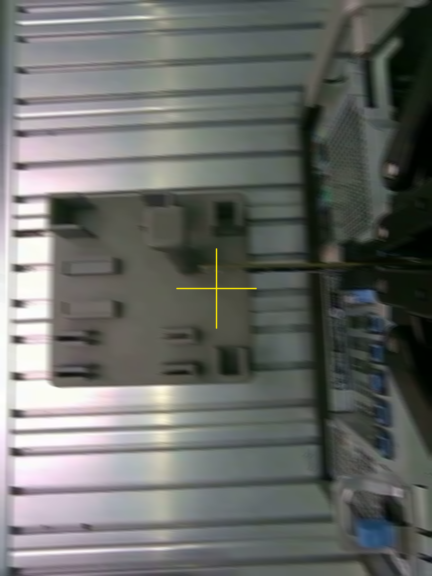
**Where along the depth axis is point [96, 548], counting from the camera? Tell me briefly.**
36 cm, roughly.

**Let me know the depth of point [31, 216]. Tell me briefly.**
It's 40 cm away.

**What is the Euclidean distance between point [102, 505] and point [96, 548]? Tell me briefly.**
That's roughly 4 cm.

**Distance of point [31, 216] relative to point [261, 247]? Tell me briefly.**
That's roughly 26 cm.

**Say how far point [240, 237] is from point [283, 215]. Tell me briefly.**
My estimate is 5 cm.

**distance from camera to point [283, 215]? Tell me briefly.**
Around 39 cm.

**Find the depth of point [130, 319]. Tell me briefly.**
Close to 38 cm.

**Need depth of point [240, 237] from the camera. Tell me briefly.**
The camera is 39 cm from point [240, 237].

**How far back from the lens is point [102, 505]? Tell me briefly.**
Estimated at 37 cm.

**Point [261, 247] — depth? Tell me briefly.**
39 cm or so.

